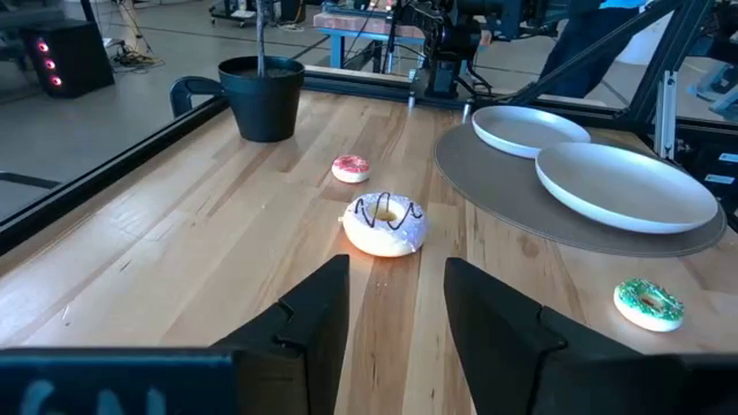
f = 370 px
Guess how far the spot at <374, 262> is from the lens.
roughly 14.5 inches
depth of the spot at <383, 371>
roughly 10.6 inches
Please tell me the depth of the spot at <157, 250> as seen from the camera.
roughly 14.2 inches
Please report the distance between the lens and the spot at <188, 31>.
roughly 202.5 inches
